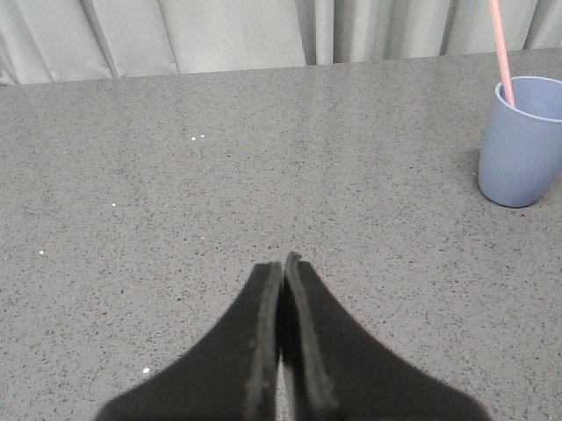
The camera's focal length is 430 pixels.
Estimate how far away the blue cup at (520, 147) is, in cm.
39.7
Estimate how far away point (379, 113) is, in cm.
55.5
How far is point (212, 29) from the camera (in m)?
0.622
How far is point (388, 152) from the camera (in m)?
0.492
